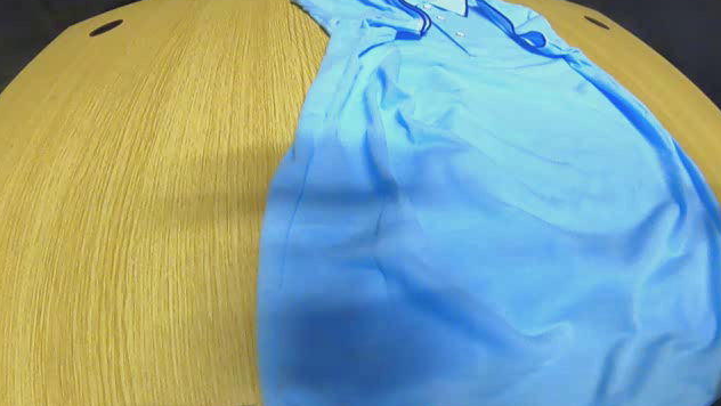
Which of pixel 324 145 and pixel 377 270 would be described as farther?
pixel 324 145

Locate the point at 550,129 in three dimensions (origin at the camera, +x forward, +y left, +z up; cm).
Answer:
(23.6, -13.6, 6.7)

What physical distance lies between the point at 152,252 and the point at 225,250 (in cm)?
4.0

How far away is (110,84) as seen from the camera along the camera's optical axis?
0.881 feet

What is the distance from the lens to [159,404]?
0.115 m

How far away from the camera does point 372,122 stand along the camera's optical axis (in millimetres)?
220

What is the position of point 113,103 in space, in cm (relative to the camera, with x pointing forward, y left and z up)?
(24.7, 20.1, 10.8)

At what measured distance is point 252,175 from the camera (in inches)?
7.74

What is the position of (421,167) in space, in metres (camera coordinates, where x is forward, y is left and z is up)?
(0.199, -0.033, 0.023)

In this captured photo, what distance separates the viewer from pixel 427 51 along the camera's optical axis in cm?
28.7

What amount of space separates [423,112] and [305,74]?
99 millimetres

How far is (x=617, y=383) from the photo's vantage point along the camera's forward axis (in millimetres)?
126

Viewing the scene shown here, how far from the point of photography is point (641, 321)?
0.483 ft

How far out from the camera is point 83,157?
206 mm

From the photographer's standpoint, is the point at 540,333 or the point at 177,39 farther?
the point at 177,39

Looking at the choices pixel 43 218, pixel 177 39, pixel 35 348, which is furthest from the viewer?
pixel 177 39

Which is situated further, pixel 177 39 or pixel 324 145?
pixel 177 39

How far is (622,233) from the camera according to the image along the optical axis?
7.20 inches

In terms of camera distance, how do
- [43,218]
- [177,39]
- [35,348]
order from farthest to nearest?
[177,39] > [43,218] > [35,348]

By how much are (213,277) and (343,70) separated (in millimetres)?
185

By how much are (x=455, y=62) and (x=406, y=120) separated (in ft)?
0.363

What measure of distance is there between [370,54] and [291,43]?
8.2 cm

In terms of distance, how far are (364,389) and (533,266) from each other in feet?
0.343
